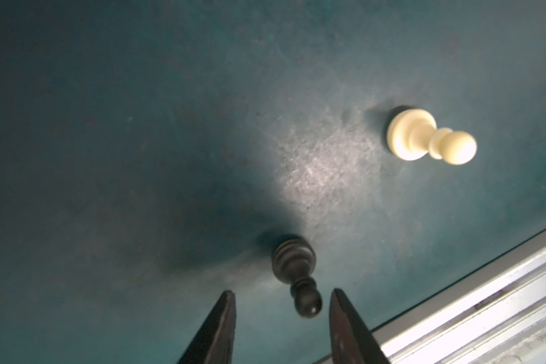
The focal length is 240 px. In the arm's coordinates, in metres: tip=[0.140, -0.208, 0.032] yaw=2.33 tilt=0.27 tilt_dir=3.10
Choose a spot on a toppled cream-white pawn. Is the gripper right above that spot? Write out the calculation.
Toppled cream-white pawn: at (414, 135)
Going straight down, the gripper lands at: (274, 280)
Error right in the picture ≈ 0.059 m
Error up in the picture ≈ 0.060 m
Picture right, in the arm's axes = (cos(yaw), sin(yaw)) = (cos(2.33), sin(2.33)) = (-0.688, 0.725)
Picture up, in the arm's axes = (-sin(yaw), cos(yaw)) = (-0.725, -0.688)
Move = error right × picture right + error up × picture up = 0.059 × (-0.688, 0.725) + 0.060 × (-0.725, -0.688) = (-0.084, 0.001) m
New position = tip + move = (0.140, -0.208) + (-0.084, 0.001) = (0.056, -0.207) m
Length of the move = √((-0.084)² + 0.001²) = 0.084 m
Lined up (within 0.02 m)? 0.084 ≥ 0.02, so no
